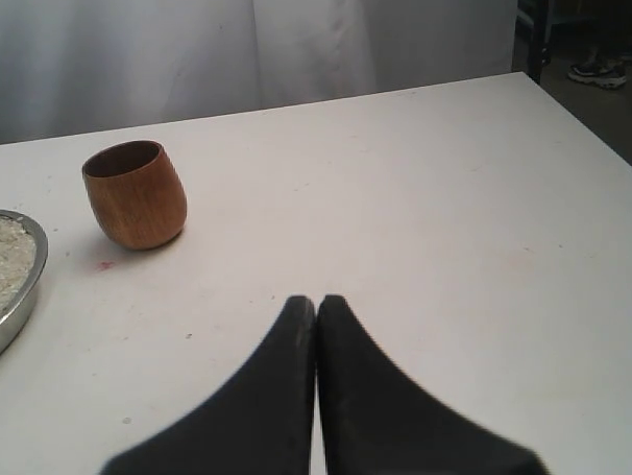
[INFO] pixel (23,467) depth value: 11.6 inches
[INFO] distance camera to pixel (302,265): 16.1 inches
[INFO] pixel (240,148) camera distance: 23.1 inches
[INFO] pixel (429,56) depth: 32.2 inches
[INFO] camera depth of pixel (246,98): 32.5 inches
